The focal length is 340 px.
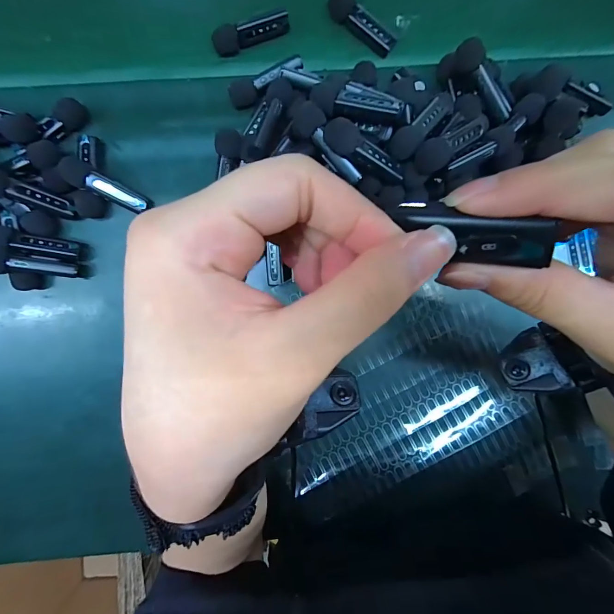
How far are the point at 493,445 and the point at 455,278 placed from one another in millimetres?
268

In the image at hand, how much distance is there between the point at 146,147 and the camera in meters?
0.286

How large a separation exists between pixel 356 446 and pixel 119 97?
362 millimetres

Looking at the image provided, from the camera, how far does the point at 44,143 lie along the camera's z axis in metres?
0.265

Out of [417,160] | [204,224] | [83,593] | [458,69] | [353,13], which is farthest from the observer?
[83,593]

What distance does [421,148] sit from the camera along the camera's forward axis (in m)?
0.226

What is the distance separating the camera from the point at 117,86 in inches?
11.17

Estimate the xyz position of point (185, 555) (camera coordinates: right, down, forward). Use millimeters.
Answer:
(-77, 159, 220)

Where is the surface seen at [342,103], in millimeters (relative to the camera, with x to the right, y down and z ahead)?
(24, -140, 236)

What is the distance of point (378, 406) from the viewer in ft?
1.003

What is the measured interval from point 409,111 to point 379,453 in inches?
10.94

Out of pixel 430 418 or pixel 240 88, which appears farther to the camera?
pixel 430 418

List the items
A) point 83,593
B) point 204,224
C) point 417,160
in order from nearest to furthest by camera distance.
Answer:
point 204,224 < point 417,160 < point 83,593

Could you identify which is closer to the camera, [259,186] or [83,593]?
[259,186]

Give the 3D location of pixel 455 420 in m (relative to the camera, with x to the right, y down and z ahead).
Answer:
(0.131, 0.101, 0.308)

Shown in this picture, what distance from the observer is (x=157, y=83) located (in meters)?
0.286

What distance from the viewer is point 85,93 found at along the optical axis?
277mm

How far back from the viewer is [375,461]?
0.997ft

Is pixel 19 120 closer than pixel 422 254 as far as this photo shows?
No

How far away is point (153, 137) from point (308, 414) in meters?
0.271

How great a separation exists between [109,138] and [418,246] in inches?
11.83

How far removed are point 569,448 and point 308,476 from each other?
0.758 feet

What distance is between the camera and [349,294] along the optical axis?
0.258 ft
